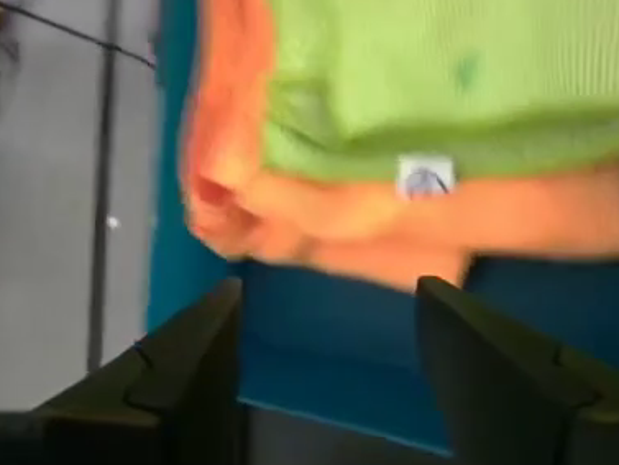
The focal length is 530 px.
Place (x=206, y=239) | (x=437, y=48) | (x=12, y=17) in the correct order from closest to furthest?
(x=437, y=48) < (x=206, y=239) < (x=12, y=17)

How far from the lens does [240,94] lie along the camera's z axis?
0.690 feet

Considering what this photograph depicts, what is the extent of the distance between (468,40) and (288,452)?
0.674 ft

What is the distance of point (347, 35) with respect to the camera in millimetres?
176

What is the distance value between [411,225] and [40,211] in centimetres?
188.9

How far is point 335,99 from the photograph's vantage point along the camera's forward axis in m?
0.180

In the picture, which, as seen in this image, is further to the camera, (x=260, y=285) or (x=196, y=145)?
(x=260, y=285)

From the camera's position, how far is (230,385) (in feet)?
0.298

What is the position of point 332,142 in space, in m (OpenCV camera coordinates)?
(0.008, -0.033, 0.192)

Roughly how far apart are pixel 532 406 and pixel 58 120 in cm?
199.6

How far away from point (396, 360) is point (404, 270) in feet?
0.146

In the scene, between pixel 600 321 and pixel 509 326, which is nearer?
pixel 509 326

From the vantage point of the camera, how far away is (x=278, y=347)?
0.264 metres

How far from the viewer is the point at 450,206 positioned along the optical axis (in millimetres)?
192

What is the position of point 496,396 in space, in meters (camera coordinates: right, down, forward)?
(0.026, 0.023, 0.077)

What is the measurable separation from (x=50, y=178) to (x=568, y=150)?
6.289 ft

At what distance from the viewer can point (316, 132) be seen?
193 mm

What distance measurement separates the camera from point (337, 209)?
211 mm

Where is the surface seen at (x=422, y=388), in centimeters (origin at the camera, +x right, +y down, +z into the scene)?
(4.5, 6.2, 21.8)

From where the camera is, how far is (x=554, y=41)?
0.469ft

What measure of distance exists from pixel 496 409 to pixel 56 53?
2.084 metres

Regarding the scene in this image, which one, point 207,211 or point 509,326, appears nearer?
point 509,326

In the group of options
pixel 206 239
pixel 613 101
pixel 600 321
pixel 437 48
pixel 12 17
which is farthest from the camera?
pixel 12 17
